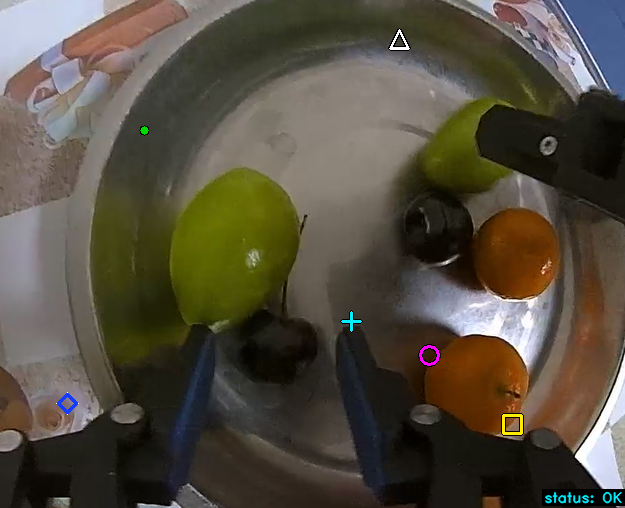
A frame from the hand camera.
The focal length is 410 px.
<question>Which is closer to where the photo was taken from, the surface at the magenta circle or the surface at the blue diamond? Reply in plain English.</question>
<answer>When the surface at the magenta circle and the surface at the blue diamond are compared by distance to the camera, the closer is the surface at the blue diamond.</answer>
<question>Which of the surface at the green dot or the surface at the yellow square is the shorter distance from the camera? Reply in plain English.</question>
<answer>Comparing how far the surface at the green dot and the surface at the yellow square are from the camera, the nearer is the surface at the green dot.</answer>
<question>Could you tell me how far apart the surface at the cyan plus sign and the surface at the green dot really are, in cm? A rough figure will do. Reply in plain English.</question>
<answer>The real-world distance between the surface at the cyan plus sign and the surface at the green dot is approximately 10 centimetres.</answer>
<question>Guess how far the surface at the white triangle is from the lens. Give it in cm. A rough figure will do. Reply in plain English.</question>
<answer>The distance between the camera and the surface at the white triangle comes out to 17 centimetres.</answer>
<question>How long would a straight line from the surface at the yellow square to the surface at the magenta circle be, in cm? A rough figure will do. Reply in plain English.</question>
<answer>The distance from the surface at the yellow square to the surface at the magenta circle is 6 centimetres.</answer>
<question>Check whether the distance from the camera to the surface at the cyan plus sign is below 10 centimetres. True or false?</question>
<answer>false</answer>
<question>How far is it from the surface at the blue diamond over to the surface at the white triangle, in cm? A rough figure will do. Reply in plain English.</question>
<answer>From the surface at the blue diamond to the surface at the white triangle it is 21 centimetres.</answer>
